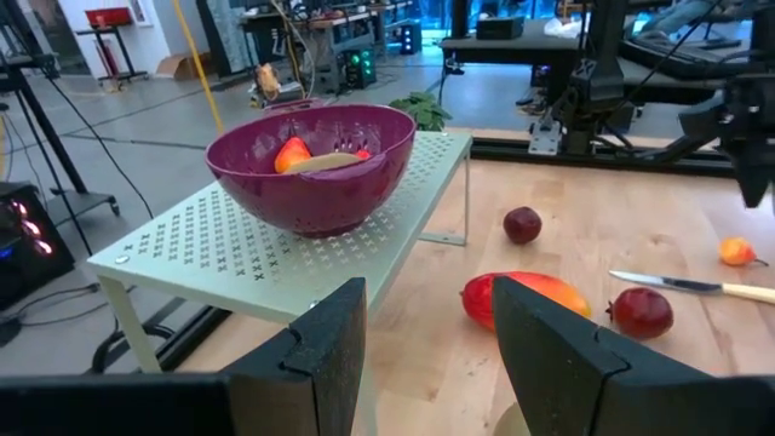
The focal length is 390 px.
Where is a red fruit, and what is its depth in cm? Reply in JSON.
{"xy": [638, 310], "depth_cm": 35.4}
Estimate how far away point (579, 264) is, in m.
0.47
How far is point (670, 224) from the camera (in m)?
0.53
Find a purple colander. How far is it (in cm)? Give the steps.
Pixel: (319, 204)
Edge pixels: (206, 161), (401, 175)
Apparent span = √((401 - 206)² + (175 - 161)²) = 196 px
Real span ≈ 12.8 cm
Depth = focal length × real span / apparent span = 390 × 12.8 / 196 = 25.5 cm
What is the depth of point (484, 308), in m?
0.37
